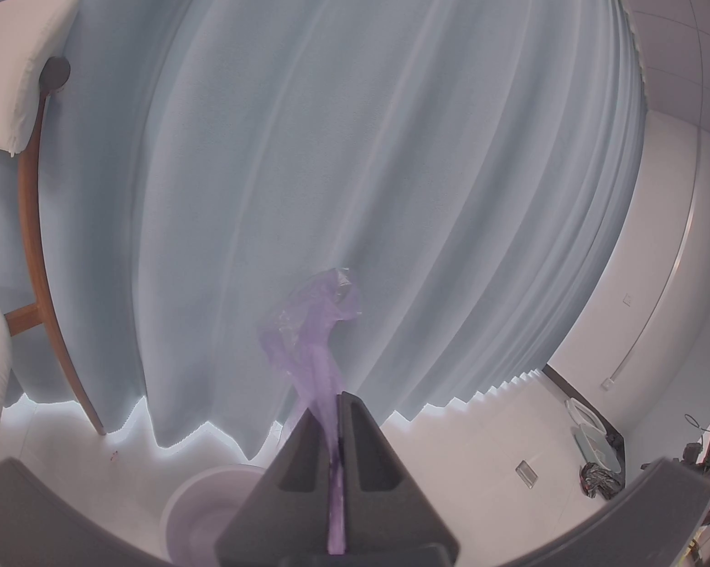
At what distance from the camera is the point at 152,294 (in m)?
0.209

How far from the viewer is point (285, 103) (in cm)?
24.1

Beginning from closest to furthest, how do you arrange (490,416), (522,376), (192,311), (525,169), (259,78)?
1. (259,78)
2. (192,311)
3. (525,169)
4. (490,416)
5. (522,376)

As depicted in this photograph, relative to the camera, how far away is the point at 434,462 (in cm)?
69.3

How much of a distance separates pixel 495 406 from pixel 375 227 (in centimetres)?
128.6

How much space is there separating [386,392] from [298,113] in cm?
63.9

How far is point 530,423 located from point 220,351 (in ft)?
5.186

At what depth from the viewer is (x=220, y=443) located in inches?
18.52

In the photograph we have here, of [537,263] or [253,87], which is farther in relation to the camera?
[537,263]

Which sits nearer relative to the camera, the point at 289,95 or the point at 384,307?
the point at 289,95

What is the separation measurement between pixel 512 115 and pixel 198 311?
676mm

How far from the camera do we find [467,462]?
729mm

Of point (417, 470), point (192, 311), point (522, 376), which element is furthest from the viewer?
point (522, 376)

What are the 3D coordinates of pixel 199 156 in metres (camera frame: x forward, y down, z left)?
(0.189, -0.128, 0.154)

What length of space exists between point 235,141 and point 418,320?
49.2cm

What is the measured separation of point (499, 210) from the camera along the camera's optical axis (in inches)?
17.23

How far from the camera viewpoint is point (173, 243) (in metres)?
0.209

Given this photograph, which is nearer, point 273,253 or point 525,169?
point 273,253

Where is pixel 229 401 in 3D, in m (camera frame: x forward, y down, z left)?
(0.402, 0.238, 0.245)

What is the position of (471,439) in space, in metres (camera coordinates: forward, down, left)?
(0.844, 0.653, -0.499)

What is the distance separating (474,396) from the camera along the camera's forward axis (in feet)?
3.706

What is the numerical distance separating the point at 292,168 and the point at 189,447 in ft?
2.126

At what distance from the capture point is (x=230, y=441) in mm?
480
